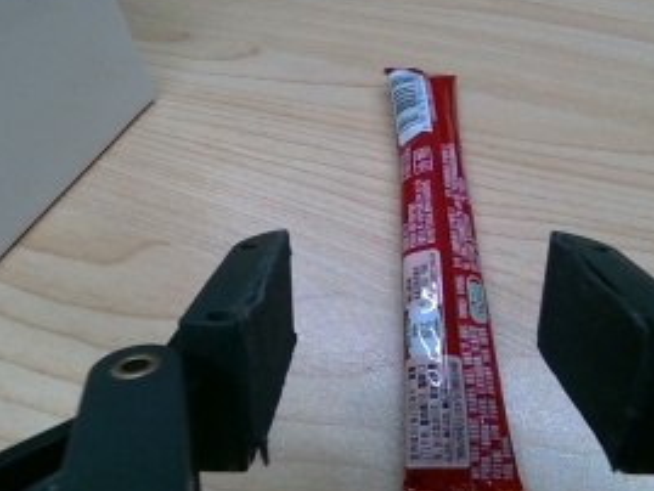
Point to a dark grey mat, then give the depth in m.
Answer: can't see any dark grey mat
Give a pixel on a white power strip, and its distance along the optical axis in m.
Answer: no white power strip visible
Locate the red stick sachet with one point.
Answer: column 443, row 317
